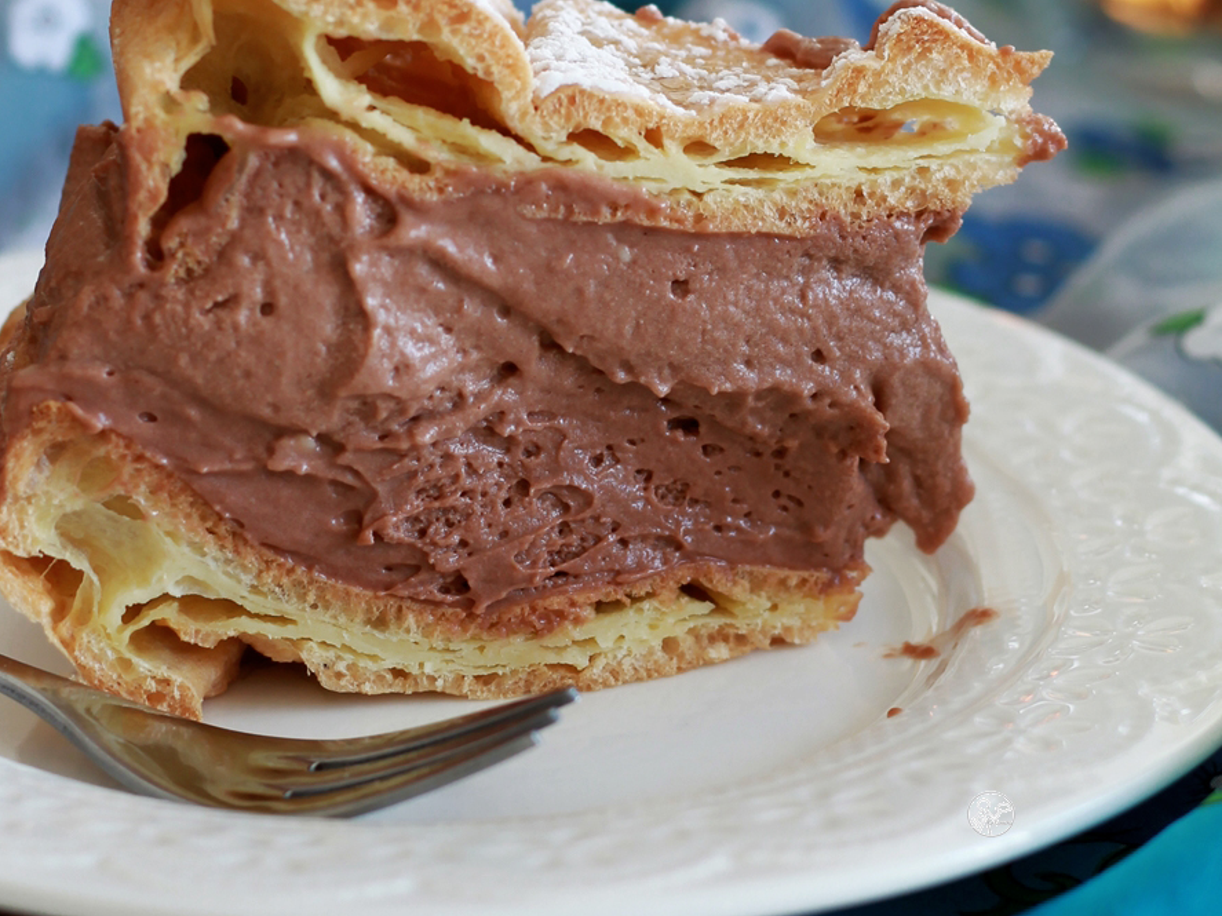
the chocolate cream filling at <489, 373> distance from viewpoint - 335mm.
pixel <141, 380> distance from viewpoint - 323mm.
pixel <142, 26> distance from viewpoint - 323mm.
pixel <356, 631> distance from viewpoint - 339mm.
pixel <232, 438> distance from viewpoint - 328mm.
